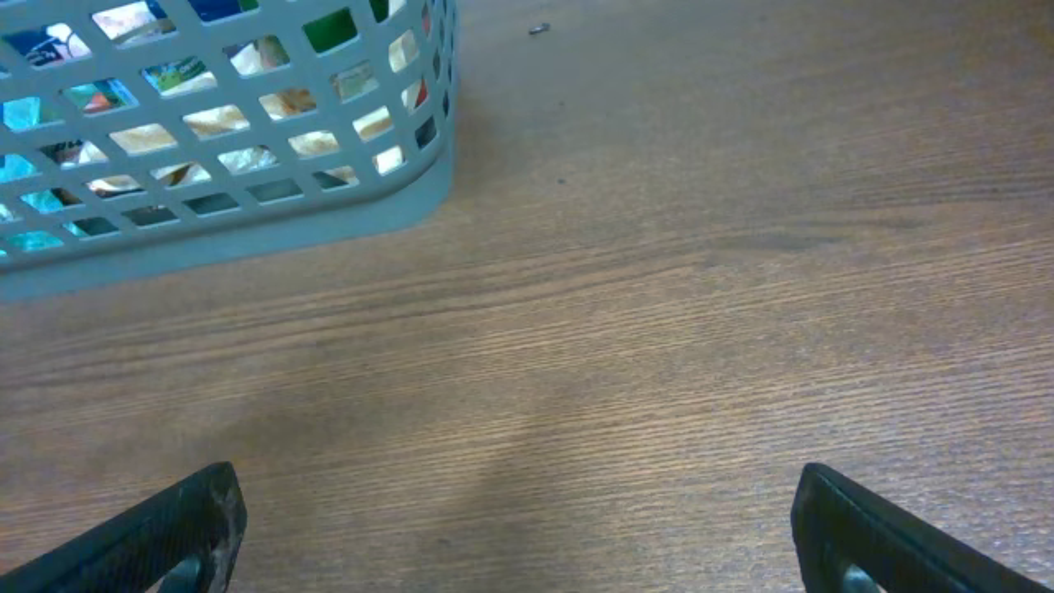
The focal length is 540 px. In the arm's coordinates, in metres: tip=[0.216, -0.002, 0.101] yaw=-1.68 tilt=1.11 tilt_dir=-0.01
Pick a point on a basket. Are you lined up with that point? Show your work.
Basket: at (239, 130)
Spot straight below the gripper: below the picture
Error right in the picture: about -0.145 m
Error up in the picture: about 0.186 m
Picture right, in the arm's axes = (cos(yaw), sin(yaw)) = (cos(-1.68), sin(-1.68)) = (-0.109, -0.994)
Picture up, in the arm's axes = (-sin(yaw), cos(yaw)) = (0.994, -0.109)
Move = error right * picture right + error up * picture up = -0.145 * (-0.109, -0.994) + 0.186 * (0.994, -0.109) = (0.201, 0.124) m
Goal = tip + move = (0.216, -0.002) + (0.201, 0.124) = (0.417, 0.122) m
Length of the move = sqrt(0.201^2 + 0.124^2) = 0.236 m
Lined up (within 0.02 m)? 0.236 >= 0.02, so no
